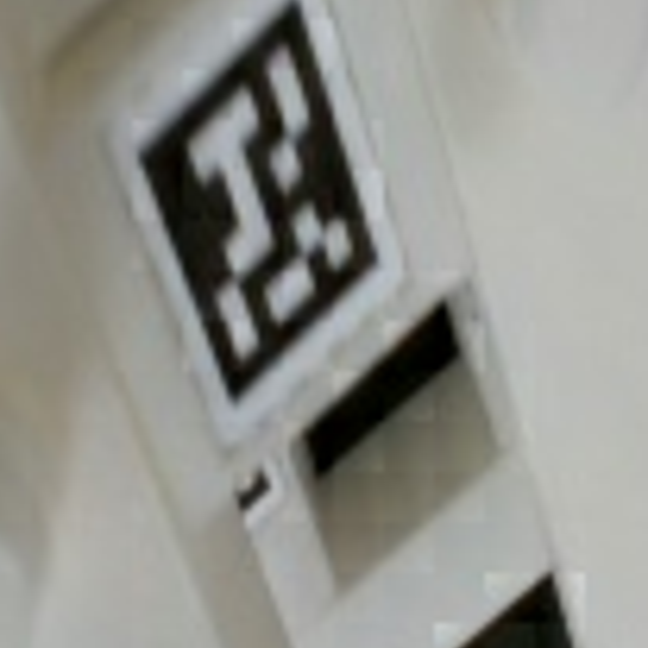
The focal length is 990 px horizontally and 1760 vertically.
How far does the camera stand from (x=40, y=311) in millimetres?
107

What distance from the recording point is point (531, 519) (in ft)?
0.69

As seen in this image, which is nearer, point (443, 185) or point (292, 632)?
point (443, 185)

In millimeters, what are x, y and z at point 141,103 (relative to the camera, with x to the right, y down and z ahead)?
(-19, -13, 106)

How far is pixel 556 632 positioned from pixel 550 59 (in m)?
0.17

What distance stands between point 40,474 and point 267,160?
3.1cm

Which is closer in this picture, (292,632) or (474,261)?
(474,261)

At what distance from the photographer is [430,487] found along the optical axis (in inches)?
8.33

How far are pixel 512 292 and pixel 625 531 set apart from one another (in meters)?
0.03

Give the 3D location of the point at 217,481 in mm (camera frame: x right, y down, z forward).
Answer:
(-13, 10, 116)

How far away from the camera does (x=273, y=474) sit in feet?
0.67

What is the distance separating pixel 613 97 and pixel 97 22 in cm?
5.4

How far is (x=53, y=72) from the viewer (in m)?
0.11

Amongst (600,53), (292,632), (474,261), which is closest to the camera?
(600,53)

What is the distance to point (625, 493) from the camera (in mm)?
123

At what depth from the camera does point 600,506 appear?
12.3cm

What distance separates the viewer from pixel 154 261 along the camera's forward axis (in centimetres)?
11.0

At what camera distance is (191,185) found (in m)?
0.11

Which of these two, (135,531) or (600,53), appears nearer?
(600,53)

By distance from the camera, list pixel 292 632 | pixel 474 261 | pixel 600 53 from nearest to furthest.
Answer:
pixel 600 53 < pixel 474 261 < pixel 292 632

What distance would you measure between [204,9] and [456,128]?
0.091 feet

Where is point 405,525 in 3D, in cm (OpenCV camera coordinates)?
(1.7, 2.4, 21.0)
